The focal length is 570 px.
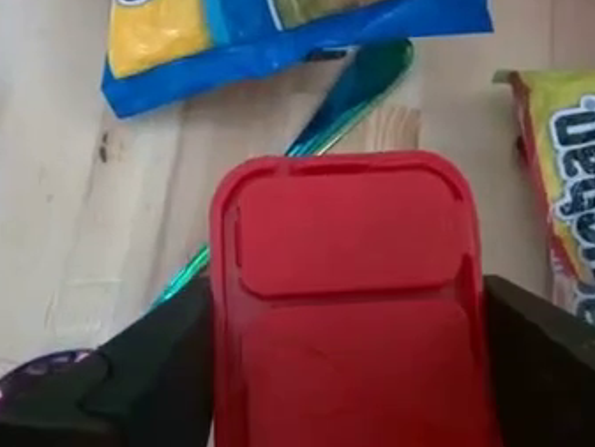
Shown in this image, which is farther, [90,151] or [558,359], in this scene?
[90,151]

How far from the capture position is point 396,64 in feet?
0.643

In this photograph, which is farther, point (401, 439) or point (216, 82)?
point (216, 82)

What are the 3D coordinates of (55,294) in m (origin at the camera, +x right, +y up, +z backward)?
(-0.075, -0.022, -0.178)

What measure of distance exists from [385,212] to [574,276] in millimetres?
81

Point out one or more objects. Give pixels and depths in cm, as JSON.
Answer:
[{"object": "teal-handled spoon", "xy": [341, 90], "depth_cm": 19.4}, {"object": "canister", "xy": [355, 345], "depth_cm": 9.3}]

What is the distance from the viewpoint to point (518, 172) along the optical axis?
188 millimetres

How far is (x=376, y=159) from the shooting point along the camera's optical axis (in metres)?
0.102

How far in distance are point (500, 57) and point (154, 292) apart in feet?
0.465

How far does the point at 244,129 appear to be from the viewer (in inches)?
7.49

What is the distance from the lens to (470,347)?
0.093 m

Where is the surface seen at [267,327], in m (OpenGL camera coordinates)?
(-0.005, -0.017, -0.094)

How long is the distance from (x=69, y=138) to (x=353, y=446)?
5.67 inches

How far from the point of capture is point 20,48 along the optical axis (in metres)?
0.196

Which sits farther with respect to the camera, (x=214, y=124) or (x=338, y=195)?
(x=214, y=124)

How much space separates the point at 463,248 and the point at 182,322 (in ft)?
0.157

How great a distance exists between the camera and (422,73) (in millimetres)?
196

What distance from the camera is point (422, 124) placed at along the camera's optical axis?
192mm
